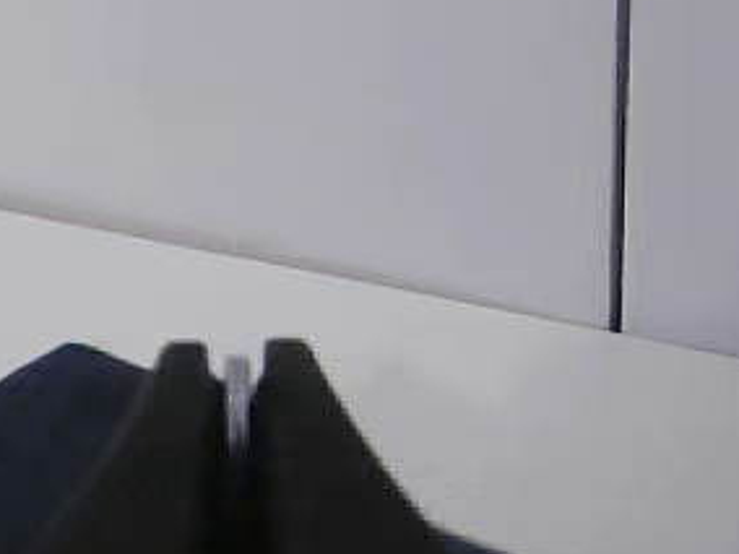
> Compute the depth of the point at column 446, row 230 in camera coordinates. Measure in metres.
about 0.499 metres
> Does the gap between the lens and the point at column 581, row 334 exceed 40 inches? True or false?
false
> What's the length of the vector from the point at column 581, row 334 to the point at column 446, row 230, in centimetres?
about 6.4 centimetres
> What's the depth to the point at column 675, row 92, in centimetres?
about 41.9 centimetres
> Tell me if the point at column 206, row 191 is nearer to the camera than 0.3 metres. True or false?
false
